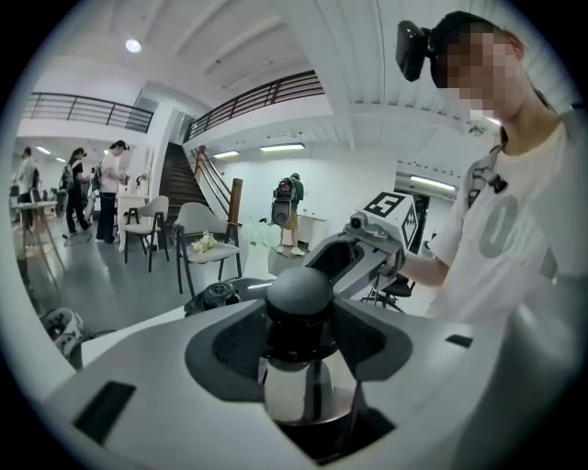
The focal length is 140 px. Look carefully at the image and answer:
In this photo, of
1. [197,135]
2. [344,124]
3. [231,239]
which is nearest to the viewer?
[231,239]

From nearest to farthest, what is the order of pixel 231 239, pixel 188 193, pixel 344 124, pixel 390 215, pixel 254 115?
1. pixel 390 215
2. pixel 231 239
3. pixel 344 124
4. pixel 254 115
5. pixel 188 193

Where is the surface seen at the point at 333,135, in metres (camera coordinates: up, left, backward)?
(2.092, -0.757, -2.468)

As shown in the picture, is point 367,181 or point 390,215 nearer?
point 390,215

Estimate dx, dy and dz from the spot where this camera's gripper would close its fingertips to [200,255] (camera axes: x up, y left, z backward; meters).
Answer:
(-0.081, 0.666, -0.723)

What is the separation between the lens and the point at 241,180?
2.53 metres

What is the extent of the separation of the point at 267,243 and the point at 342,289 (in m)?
0.32

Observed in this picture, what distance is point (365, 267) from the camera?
0.15m

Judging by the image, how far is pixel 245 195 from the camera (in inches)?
154.27

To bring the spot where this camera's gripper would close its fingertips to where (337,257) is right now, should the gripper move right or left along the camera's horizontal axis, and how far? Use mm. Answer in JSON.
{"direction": "right", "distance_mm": 60}

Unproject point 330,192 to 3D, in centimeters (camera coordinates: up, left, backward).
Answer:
(96.8, -72.7, -295.4)

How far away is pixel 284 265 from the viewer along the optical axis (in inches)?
81.39

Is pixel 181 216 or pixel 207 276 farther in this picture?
pixel 207 276

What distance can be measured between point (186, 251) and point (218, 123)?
13.362 feet

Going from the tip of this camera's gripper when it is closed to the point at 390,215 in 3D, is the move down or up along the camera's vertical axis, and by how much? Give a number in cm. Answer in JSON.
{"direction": "up", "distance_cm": 8.2}

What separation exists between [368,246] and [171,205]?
3.32m

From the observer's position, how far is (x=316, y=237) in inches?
112.09

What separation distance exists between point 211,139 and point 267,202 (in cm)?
229.7

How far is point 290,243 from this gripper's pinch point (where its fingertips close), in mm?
2945

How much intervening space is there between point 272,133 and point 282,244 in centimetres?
250.5

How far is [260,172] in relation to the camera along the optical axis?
3.63 m

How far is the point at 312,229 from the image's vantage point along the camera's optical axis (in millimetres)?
2884

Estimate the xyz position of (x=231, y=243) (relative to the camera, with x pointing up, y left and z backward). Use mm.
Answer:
(-75, 639, -1264)

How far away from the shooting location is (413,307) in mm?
1667

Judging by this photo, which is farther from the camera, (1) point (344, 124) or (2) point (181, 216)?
(1) point (344, 124)

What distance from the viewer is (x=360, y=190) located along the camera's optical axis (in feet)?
8.86

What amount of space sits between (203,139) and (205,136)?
0.342 ft
